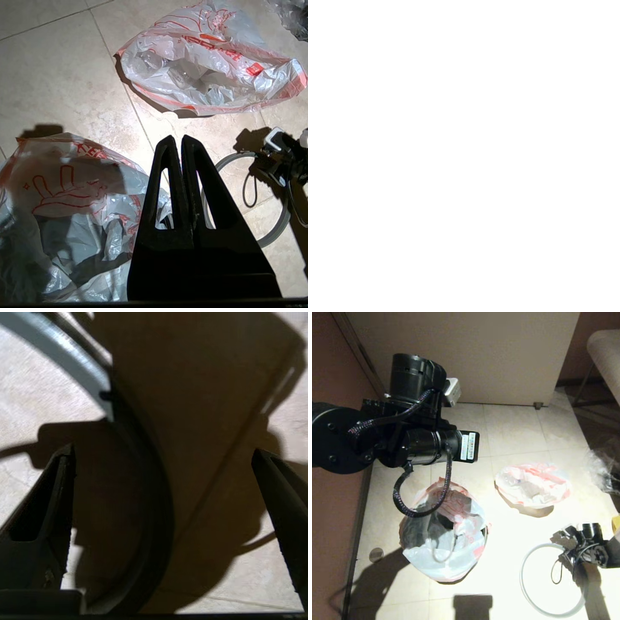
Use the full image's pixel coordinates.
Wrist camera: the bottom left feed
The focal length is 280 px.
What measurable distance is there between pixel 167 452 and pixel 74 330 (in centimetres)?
7.1

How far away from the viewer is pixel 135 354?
0.389ft

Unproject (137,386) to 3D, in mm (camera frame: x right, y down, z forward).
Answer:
(-8, -36, 126)

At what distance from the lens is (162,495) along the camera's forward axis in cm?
15.3

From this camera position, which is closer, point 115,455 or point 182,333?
point 182,333

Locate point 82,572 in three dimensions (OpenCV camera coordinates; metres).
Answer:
(-0.047, 0.070, 0.181)

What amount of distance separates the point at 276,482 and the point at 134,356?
77 millimetres

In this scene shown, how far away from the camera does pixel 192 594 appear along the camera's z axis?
0.213 metres

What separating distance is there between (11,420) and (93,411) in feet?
0.124

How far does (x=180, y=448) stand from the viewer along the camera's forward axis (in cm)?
14.6

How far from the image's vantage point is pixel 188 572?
199mm

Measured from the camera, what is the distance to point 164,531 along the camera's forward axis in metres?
0.167

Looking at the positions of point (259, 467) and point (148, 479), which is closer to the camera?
point (259, 467)

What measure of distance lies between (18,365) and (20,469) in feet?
0.171

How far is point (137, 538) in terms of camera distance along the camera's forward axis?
173 millimetres

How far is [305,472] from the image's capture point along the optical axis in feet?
0.543

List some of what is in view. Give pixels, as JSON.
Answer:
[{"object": "ring", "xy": [60, 353]}]
